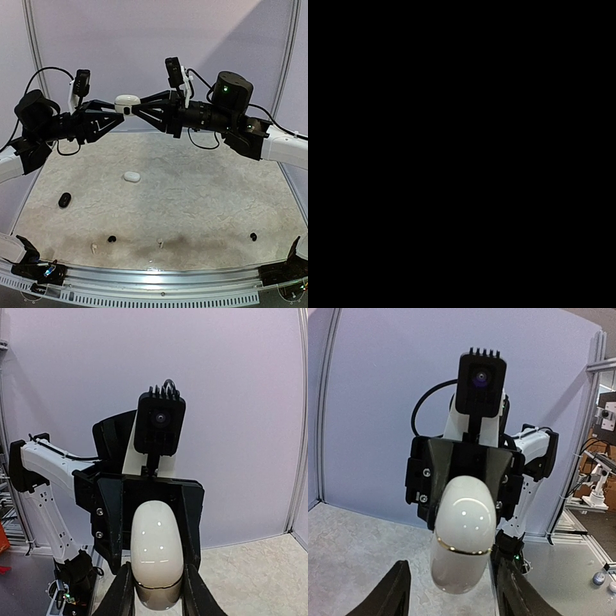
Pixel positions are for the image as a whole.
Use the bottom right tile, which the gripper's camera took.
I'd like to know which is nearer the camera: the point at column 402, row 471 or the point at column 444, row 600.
the point at column 444, row 600
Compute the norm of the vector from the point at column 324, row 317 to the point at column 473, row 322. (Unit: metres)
0.556 m
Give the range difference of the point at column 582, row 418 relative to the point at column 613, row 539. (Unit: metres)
-1.610 m
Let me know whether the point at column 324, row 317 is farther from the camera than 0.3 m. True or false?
true
